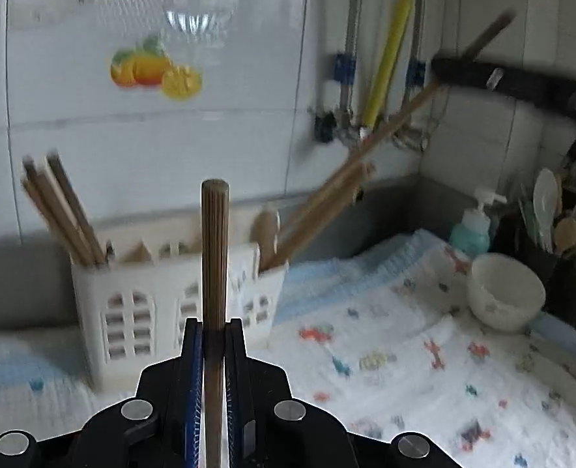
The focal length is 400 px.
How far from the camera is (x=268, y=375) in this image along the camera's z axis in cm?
9.4

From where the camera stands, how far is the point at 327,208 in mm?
319

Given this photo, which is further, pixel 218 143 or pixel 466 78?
pixel 218 143

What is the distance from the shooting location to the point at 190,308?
1.050 ft

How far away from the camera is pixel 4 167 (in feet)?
0.97

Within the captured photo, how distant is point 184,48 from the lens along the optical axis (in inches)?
14.28

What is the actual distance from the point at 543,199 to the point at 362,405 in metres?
0.45

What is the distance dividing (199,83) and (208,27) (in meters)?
0.06

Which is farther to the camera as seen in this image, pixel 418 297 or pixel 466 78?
pixel 418 297

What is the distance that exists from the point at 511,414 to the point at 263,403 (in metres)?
0.42

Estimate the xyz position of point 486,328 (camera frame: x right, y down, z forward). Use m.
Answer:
(0.285, 0.131, 0.509)

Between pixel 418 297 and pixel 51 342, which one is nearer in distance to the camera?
pixel 51 342

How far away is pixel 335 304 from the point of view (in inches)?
20.35

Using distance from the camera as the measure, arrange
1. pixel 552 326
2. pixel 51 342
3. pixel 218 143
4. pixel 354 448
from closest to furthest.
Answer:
pixel 354 448, pixel 51 342, pixel 218 143, pixel 552 326

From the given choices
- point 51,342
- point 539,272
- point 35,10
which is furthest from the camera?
point 539,272

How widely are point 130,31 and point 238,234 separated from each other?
225mm

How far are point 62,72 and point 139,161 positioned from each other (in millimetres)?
124

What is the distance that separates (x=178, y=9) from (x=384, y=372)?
431 millimetres

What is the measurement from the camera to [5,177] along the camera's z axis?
30.0 cm

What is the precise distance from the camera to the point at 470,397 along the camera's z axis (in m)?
0.39

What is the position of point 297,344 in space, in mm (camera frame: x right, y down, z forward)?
(13, 121, 434)

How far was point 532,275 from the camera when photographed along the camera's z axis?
1.741 feet

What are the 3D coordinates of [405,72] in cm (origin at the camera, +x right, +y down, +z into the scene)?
(18.1, -23.4, 54.5)
